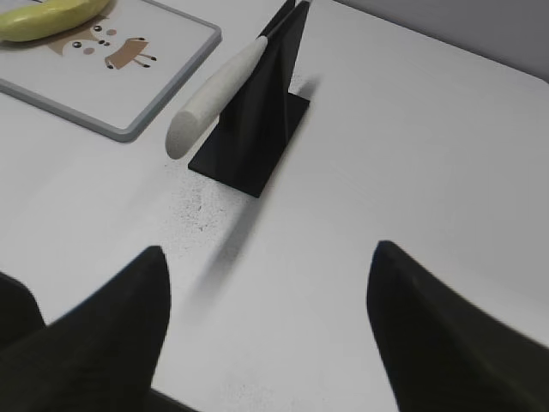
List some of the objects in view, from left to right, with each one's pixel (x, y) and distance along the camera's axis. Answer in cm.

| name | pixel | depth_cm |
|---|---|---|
| yellow banana | [47, 18] | 45.7 |
| white cutting board | [111, 75] | 46.0 |
| white-handled knife | [208, 101] | 26.5 |
| black metal stand | [252, 133] | 39.8 |

